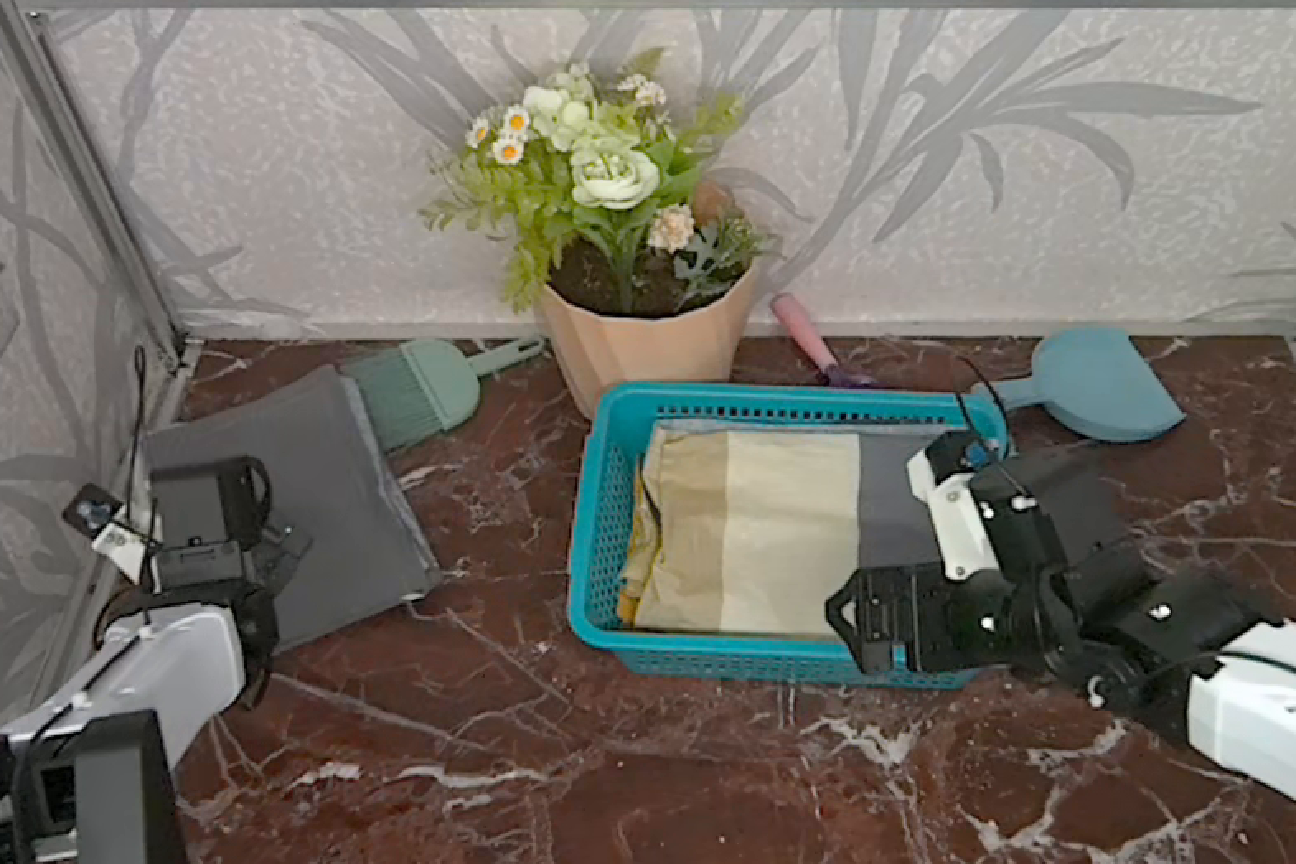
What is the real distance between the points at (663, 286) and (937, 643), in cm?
47.5
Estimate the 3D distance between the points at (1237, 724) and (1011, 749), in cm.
41.4
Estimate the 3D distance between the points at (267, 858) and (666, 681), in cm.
32.7
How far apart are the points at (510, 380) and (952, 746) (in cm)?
54.8
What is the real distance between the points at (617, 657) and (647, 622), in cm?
4.0
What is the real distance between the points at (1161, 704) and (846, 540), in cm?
42.7
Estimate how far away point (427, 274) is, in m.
1.23
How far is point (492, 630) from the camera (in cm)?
102.3
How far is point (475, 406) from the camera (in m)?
1.18
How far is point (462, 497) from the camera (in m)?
1.11
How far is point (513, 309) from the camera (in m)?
1.03
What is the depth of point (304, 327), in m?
1.27
